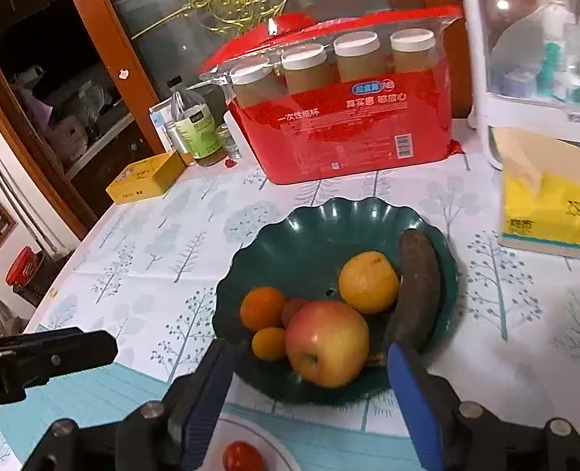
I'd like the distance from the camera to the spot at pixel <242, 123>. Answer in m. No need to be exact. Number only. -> 0.43
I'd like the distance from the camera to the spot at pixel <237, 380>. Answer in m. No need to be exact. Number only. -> 0.29
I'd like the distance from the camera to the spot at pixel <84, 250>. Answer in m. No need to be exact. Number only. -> 0.62
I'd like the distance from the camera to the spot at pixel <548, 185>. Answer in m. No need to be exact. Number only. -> 0.24
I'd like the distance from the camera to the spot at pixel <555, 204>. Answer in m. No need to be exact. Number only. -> 0.24
